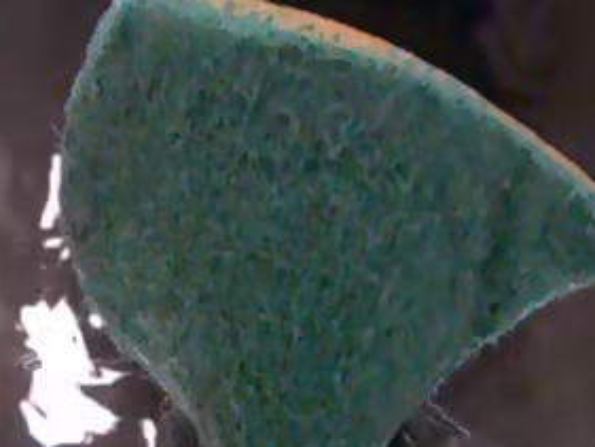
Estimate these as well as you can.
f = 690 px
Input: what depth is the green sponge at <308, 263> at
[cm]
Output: Roughly 7.3 cm from the viewpoint.
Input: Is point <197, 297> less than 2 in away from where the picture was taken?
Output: nope
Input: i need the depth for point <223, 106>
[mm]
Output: It's roughly 72 mm from the lens.
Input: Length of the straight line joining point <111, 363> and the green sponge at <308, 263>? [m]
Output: Straight line: 0.053 m.
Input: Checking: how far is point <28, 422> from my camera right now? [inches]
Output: Around 4.5 in.
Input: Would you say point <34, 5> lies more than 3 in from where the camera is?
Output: yep
